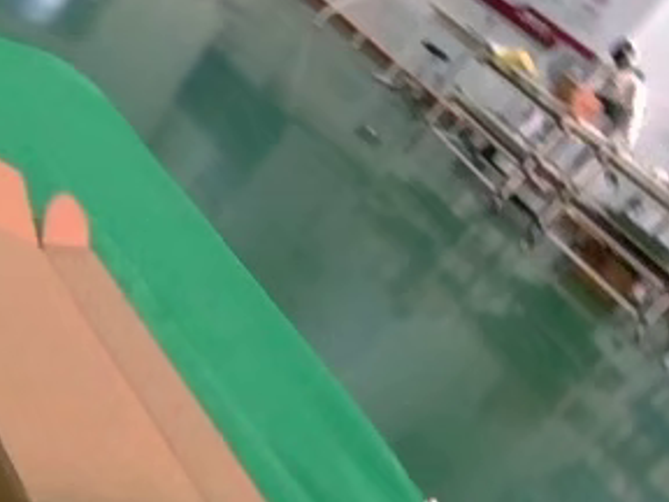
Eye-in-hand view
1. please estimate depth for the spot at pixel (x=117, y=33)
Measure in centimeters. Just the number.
396.6
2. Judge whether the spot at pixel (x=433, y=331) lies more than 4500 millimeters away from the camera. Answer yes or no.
No.
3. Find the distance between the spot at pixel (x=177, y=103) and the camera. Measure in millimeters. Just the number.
3606
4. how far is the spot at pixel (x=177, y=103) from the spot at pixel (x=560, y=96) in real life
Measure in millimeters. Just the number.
2438
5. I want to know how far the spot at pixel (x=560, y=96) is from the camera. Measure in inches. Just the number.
203.4
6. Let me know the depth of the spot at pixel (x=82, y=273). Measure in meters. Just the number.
0.603
